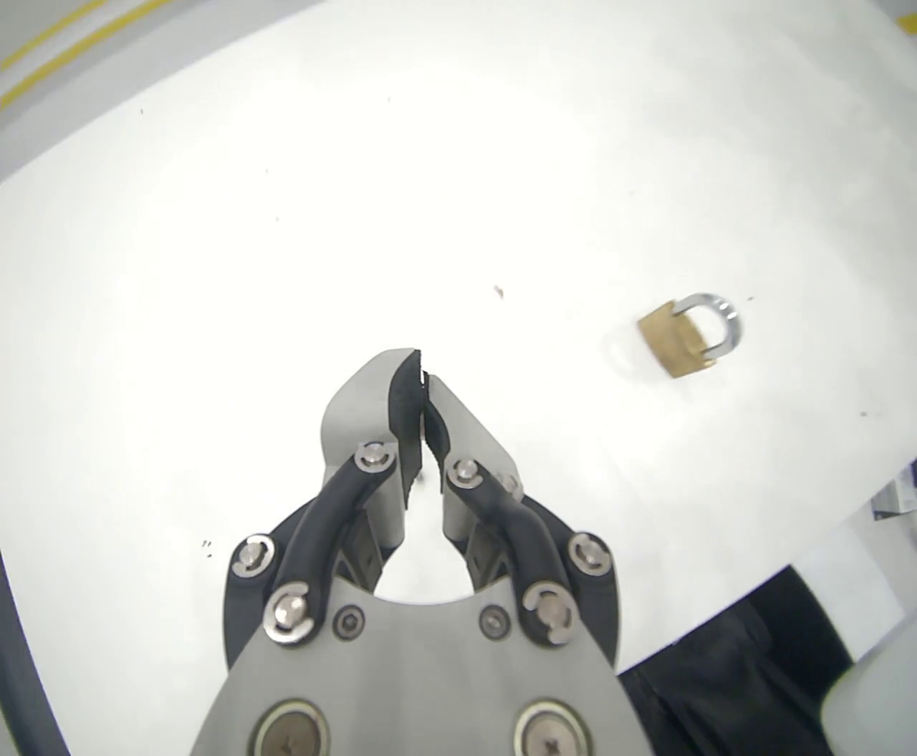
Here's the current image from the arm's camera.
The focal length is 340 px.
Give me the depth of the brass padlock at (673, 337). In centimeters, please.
20.5 centimeters
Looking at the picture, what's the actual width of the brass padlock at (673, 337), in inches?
1.7 inches
